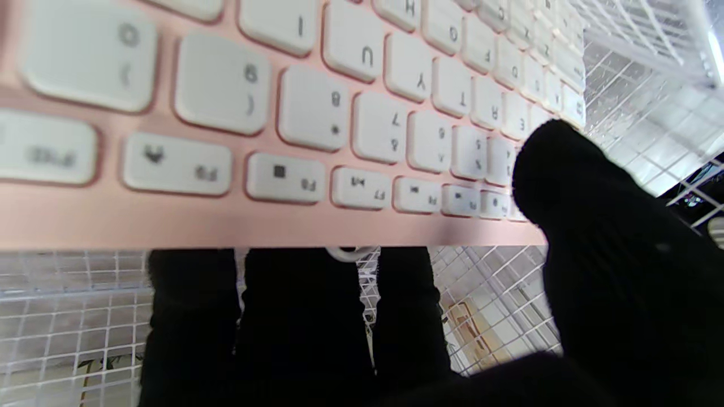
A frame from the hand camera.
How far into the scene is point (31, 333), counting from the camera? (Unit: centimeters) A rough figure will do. Approx. 20 centimeters.
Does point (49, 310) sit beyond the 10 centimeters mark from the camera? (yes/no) Yes.
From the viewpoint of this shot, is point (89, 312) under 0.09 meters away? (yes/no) No.
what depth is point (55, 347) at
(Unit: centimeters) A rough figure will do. Approx. 22 centimeters.
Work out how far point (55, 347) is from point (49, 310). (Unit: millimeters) Approx. 50 millimeters.
